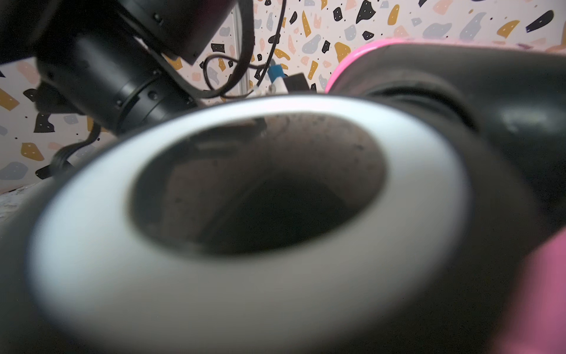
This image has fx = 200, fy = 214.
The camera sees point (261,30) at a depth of 64.5cm.
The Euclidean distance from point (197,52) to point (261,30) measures 63.3cm.
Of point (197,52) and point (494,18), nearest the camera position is point (197,52).
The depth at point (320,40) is 55.1cm.
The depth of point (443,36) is 40.7cm.
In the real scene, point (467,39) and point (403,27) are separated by 12.1cm, point to point.
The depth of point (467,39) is 39.0cm.
